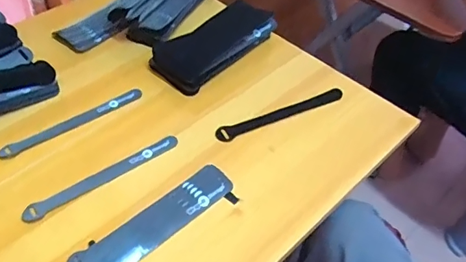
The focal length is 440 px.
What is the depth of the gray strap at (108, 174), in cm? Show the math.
Opposite edges: (21, 218), (177, 140)
Actual size ≈ 21.3 cm
Size in pixels = √((177 − 21)² + (218 − 140)²) = 174 px
Depth = focal length × actual size ÷ size in pixels = 440 × 21.3 ÷ 174 = 53.9 cm
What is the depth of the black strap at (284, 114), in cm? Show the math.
Opposite edges: (216, 137), (343, 94)
Actual size ≈ 18.8 cm
Size in pixels = √((343 − 216)² + (137 − 94)²) = 134 px
Depth = focal length × actual size ÷ size in pixels = 440 × 18.8 ÷ 134 = 61.7 cm
